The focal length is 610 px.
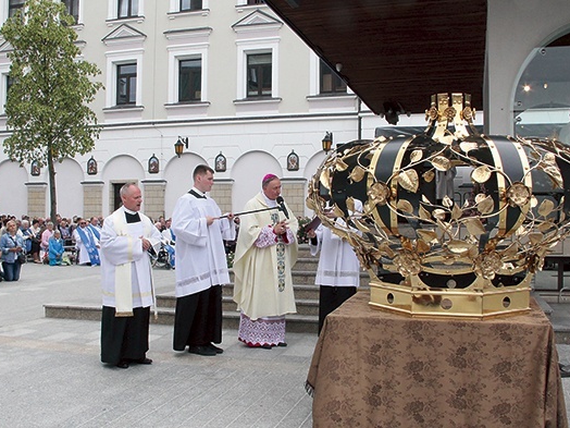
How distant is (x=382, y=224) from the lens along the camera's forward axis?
3.13 meters

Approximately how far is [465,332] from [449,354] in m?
0.13

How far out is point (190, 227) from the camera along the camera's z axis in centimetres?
633

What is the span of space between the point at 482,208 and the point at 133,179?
21.7 meters

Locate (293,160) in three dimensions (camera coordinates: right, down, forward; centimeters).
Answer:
(29, -187, 2133)

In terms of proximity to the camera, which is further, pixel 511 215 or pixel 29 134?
pixel 29 134

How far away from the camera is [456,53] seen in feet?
22.4

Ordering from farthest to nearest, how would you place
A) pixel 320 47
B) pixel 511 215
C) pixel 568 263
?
1. pixel 568 263
2. pixel 320 47
3. pixel 511 215

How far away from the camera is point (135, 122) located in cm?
2336

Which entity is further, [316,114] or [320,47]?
[316,114]

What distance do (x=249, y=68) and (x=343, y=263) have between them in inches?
664

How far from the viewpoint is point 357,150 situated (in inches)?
135

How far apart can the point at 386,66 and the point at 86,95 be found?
15680 mm

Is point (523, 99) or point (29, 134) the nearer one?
point (523, 99)

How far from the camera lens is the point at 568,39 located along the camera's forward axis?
23.6 ft

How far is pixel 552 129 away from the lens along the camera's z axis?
7.89 metres

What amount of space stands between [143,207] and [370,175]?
20.6 meters

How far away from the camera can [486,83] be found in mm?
7551

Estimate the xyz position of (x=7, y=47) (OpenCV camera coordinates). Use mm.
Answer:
(-11616, -6956, 25370)

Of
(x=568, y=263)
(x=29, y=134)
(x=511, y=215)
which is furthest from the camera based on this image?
(x=29, y=134)

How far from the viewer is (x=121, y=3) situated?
24.1m

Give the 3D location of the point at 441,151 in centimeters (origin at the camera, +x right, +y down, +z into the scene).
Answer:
(76, -30, 296)

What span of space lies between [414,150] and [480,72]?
5.31 metres
